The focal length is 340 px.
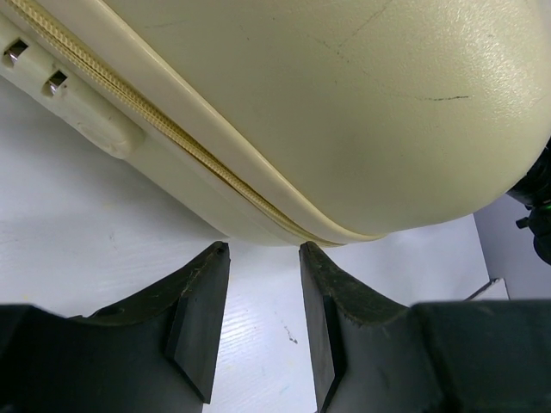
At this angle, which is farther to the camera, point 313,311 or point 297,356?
point 297,356

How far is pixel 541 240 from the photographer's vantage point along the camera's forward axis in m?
0.331

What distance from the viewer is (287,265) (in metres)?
0.337

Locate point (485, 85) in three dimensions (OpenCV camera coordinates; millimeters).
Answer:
(73, -43, 113)

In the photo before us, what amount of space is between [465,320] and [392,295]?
1.451 feet

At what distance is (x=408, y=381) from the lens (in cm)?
3.9

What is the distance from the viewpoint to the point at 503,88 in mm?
115

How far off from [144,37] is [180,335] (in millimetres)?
104

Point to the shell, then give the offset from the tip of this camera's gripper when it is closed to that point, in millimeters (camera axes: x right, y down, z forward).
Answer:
[344,104], offset (31, -54, -31)

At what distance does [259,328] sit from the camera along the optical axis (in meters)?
0.300

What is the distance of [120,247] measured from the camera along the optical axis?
0.782ft

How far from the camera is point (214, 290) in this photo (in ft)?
0.377

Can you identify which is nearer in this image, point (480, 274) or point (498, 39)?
point (498, 39)

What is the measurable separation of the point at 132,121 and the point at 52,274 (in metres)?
0.119

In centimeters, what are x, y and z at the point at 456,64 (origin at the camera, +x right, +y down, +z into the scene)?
(6.0, -4.8, 10.8)

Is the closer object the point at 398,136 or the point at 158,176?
the point at 398,136

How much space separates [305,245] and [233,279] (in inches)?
6.60

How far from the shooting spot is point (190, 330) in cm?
8.4
